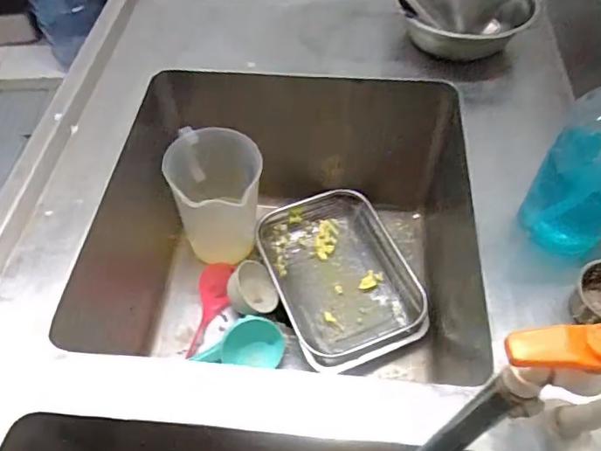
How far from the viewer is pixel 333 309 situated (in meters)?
0.872

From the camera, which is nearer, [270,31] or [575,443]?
[575,443]

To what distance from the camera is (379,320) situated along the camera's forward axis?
2.808ft

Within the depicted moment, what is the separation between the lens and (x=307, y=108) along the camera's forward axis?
2.750 ft

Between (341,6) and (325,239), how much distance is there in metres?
0.399

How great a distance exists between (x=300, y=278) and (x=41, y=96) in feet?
5.472

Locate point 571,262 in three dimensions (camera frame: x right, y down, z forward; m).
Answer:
(0.301, 0.041, 0.578)

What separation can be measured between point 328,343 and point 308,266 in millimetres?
143

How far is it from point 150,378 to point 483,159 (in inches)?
23.19

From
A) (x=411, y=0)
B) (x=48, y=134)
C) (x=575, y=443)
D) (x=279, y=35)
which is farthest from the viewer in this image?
(x=279, y=35)

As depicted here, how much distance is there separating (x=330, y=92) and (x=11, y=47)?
1836 mm

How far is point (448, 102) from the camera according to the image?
792 mm

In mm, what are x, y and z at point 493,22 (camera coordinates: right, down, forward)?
(285, -300, 769)

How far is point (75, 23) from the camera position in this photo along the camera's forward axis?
1.847 metres

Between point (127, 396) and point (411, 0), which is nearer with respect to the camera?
point (127, 396)

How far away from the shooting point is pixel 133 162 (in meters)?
0.829

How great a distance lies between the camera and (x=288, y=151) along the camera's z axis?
0.925 m

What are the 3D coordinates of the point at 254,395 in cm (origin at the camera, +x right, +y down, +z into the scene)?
(-4.3, 16.0, 49.0)

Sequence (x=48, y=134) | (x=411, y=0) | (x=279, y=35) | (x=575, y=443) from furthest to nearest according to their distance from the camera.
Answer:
(x=279, y=35) > (x=411, y=0) > (x=48, y=134) > (x=575, y=443)

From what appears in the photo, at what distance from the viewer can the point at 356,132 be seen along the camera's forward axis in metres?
0.872

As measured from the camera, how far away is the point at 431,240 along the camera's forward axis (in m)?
0.934

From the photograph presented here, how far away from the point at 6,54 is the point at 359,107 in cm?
191.8

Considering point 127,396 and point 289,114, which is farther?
point 289,114
